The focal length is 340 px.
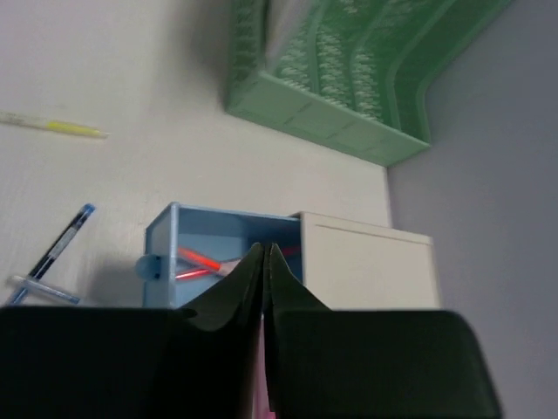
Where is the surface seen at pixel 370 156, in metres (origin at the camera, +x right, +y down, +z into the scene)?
(0.156, -0.099, 0.581)

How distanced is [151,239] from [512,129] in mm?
475

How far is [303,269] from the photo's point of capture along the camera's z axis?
0.843 feet

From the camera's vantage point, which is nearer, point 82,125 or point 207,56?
point 82,125

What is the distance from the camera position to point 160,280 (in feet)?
0.735

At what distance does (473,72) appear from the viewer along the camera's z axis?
0.512m

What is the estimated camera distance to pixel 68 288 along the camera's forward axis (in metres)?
0.301

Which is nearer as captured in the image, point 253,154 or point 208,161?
point 208,161

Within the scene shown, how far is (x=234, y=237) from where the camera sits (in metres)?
0.305

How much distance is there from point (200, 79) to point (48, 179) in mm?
223

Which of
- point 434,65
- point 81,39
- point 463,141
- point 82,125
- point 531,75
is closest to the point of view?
point 82,125

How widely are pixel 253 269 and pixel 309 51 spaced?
52.4cm

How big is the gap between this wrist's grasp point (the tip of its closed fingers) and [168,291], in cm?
8.8

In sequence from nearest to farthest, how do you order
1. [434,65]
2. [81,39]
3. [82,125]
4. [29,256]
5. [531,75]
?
[29,256]
[82,125]
[81,39]
[531,75]
[434,65]

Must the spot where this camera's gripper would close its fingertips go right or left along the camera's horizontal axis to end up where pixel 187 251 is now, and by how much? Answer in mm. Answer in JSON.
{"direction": "left", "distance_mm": 67}

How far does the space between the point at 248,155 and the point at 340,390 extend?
0.439 meters

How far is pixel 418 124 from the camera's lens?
0.563 meters

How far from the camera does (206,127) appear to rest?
1.410 ft

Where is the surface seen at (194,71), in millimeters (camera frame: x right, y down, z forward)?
(-110, -187, 442)

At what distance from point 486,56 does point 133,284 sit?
0.566 meters

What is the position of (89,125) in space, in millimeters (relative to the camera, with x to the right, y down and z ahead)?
(-196, -92, 349)

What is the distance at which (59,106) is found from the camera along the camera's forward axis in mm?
337

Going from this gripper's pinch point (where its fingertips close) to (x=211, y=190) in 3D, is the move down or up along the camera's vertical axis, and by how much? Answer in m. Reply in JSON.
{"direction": "up", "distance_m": 0.045}

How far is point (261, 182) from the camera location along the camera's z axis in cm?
45.6

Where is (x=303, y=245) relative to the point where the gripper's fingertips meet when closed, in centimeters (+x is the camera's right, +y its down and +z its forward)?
(2.5, 0.7, 11.3)

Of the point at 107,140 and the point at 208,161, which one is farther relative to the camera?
the point at 208,161

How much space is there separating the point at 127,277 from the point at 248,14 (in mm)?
356
